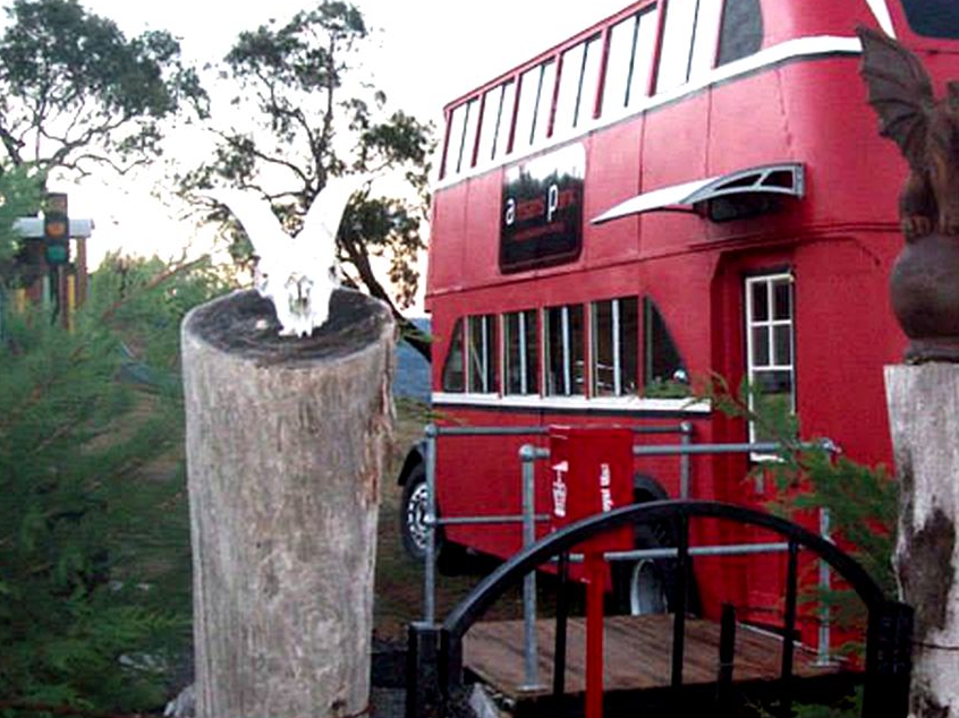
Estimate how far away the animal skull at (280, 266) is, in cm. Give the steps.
Edge pixels: (201, 191), (359, 191)
Actual size: about 27.3 cm
Size in the image = 359 - 201 = 158 px
Focal length: about 1630 px
Distance = focal length * actual size / size in the image = 1630 * 27.3 / 158 = 281.6 cm
